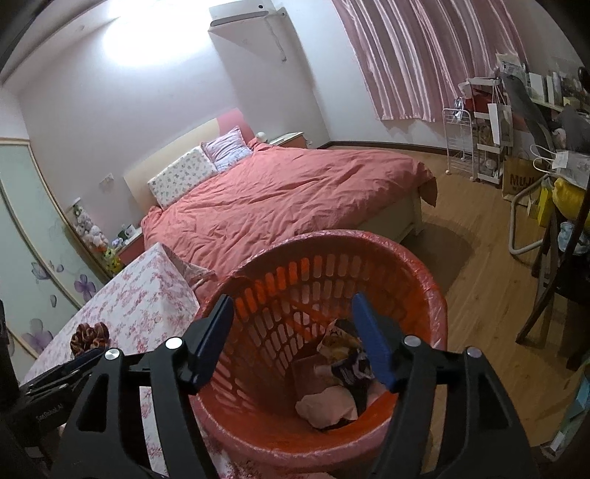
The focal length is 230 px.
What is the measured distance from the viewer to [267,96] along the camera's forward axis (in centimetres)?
235.0

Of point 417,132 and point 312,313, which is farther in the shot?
point 417,132

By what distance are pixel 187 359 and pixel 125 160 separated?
254.8cm

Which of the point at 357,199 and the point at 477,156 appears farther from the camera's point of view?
the point at 477,156

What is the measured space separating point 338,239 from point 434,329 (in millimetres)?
163

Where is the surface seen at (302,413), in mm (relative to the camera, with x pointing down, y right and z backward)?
(280, 10, -289)

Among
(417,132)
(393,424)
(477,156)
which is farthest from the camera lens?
(417,132)

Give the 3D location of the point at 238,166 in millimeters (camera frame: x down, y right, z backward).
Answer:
(-675, -524, -1968)

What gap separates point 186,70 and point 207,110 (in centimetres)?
58.1

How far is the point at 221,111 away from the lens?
2142 millimetres

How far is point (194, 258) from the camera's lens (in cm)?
87.4

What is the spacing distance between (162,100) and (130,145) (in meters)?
0.579

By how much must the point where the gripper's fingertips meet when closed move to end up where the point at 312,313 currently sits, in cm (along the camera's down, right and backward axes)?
(8.4, 2.5, -23.4)

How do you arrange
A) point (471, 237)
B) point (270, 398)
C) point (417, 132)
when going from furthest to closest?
point (417, 132), point (471, 237), point (270, 398)

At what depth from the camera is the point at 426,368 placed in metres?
0.058

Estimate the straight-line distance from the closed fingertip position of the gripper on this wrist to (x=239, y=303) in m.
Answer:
0.198

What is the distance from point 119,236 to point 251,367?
2.362 m

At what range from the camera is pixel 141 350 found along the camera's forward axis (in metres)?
0.224

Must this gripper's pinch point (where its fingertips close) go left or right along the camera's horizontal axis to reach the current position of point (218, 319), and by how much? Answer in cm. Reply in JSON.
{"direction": "left", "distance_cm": 3.6}

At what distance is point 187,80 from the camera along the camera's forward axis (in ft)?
5.902

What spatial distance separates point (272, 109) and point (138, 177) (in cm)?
172.7

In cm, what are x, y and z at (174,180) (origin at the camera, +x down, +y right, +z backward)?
(-56.9, -116.8, -191.3)

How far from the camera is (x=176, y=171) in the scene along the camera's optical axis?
1923 mm

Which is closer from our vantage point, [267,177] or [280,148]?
[267,177]

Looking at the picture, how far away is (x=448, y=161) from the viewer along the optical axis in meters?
1.524

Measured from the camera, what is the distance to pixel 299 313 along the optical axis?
0.360m

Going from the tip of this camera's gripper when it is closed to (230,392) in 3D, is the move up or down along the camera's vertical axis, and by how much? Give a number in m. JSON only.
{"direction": "down", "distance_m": 0.149}
